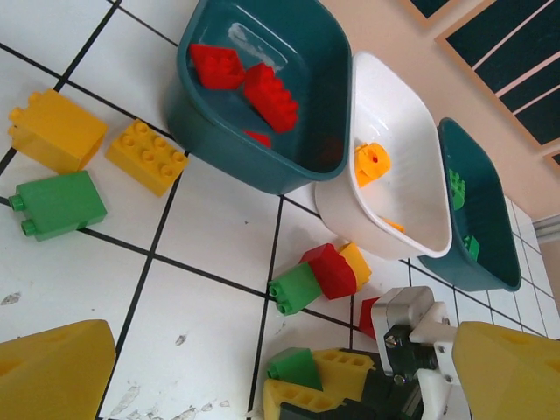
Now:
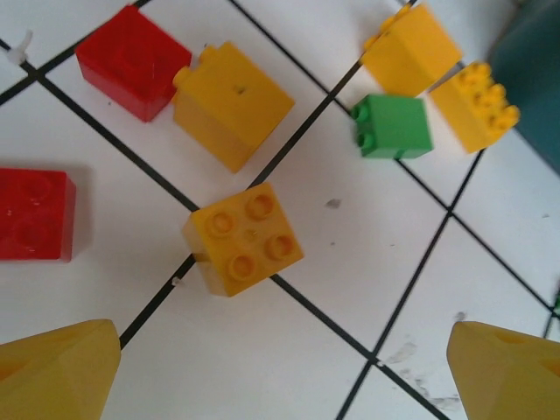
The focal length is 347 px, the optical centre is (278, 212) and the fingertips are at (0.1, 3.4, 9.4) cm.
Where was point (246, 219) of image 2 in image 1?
out of view
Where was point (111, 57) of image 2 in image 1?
out of view
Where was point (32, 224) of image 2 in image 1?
out of view
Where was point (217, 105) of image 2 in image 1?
out of view
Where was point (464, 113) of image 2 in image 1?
[136, 167]
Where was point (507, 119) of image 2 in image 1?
[174, 164]
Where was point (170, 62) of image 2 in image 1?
out of view
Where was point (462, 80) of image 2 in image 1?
[121, 142]
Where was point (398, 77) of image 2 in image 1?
[53, 158]
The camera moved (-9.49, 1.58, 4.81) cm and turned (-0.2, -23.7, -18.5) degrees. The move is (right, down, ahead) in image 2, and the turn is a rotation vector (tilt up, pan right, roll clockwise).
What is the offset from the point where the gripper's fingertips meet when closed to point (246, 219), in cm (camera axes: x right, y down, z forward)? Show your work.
Same point in image 1: out of view, so can't triangulate
Estimated depth ≈ 12.3 cm
Right of the camera = (x - centre x) × depth / focal length = (246 - 278) × 12.3 / 347 = -1.1 cm
Down from the camera = (y - centre y) × depth / focal length = (219 - 212) × 12.3 / 347 = 0.2 cm
Offset = (right, down, depth) - fingertips = (-1.1, 0.2, 12.3) - (0.1, 3.4, 9.4) = (-1.2, -3.2, 2.9) cm
Between the fingers? no
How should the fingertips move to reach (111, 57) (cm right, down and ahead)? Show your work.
Same point in image 1: out of view, so can't triangulate
Estimated depth ≈ 13.5 cm
Right of the camera = (x - centre x) × depth / focal length = (111 - 278) × 13.5 / 347 = -6.5 cm
Down from the camera = (y - centre y) × depth / focal length = (57 - 212) × 13.5 / 347 = -6.0 cm
Offset = (right, down, depth) - fingertips = (-6.5, -6.0, 13.5) - (0.1, 3.4, 9.4) = (-6.6, -9.4, 4.1) cm
Between the fingers? no
